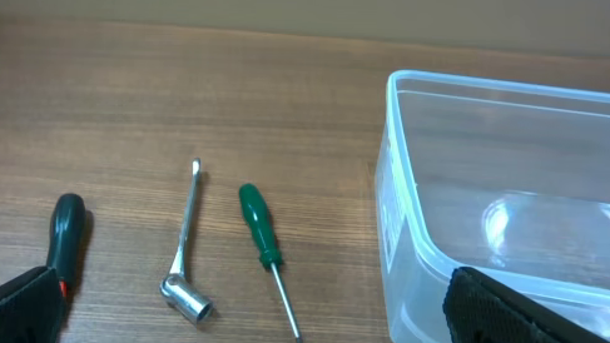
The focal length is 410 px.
<question>In the picture, if the screwdriver near 252,203 slid a little to the right, would the sideways gap between the screwdriver near 252,203 and the dark rounded handle near 69,217 widen?</question>
<answer>Yes.</answer>
<question>Tap the dark rounded handle near 69,217 on its side farthest from the screwdriver near 252,203. Does it scoot right or left as the camera sees it?</question>
<answer>Right.</answer>
